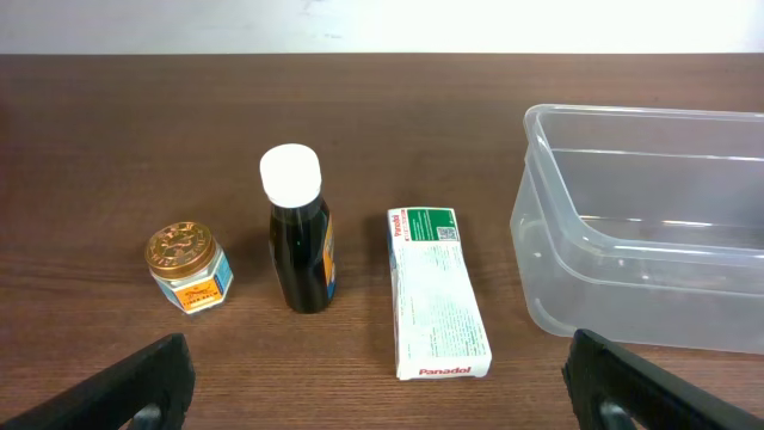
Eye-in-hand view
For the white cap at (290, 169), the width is 2.9 cm.
